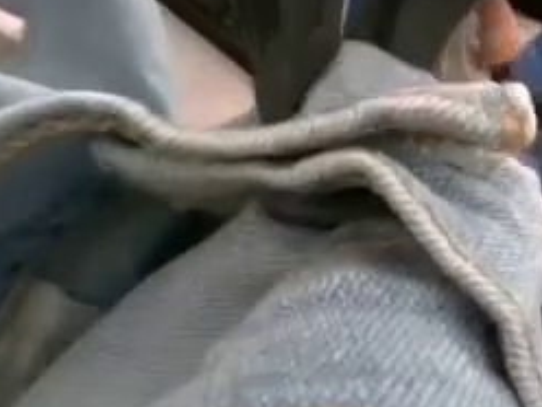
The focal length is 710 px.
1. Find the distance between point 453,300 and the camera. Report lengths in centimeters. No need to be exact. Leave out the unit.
8
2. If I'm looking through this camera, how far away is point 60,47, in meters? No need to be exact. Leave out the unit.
0.46
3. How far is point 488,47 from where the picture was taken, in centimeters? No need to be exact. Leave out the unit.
18
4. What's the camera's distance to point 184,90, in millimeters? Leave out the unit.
549
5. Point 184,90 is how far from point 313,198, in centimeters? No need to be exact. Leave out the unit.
46
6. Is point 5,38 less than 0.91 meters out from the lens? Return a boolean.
true
